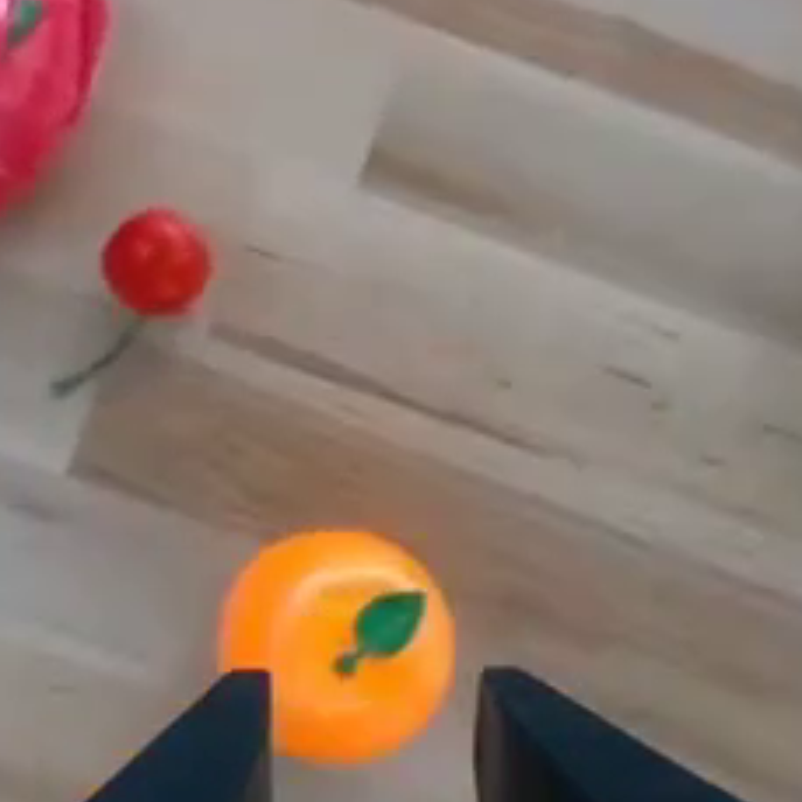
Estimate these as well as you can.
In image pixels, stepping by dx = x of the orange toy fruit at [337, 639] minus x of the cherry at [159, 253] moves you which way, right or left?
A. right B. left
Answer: A. right
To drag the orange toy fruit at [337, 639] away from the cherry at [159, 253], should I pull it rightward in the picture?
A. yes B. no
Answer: A. yes
